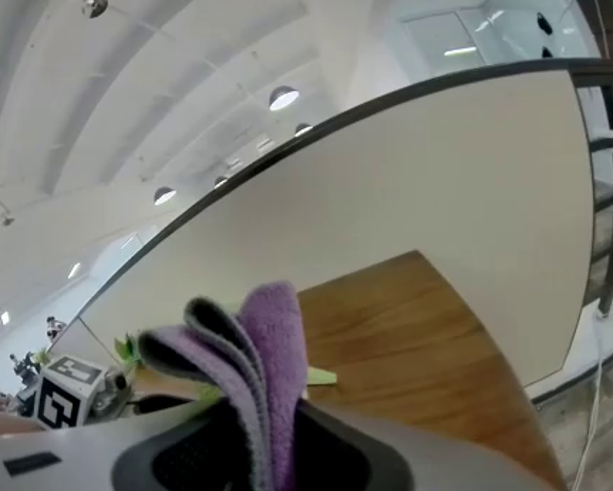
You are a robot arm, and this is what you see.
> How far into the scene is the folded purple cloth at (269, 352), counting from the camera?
Somewhere near 89 millimeters.
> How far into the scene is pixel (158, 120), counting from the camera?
Somewhere near 3267 millimeters.
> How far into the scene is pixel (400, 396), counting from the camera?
Somewhere near 164 millimeters.
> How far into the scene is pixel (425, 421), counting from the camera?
Somewhere near 132 millimeters.
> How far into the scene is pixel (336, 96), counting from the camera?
Somewhere near 5041 millimeters.
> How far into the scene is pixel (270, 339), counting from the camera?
Somewhere near 92 millimeters.
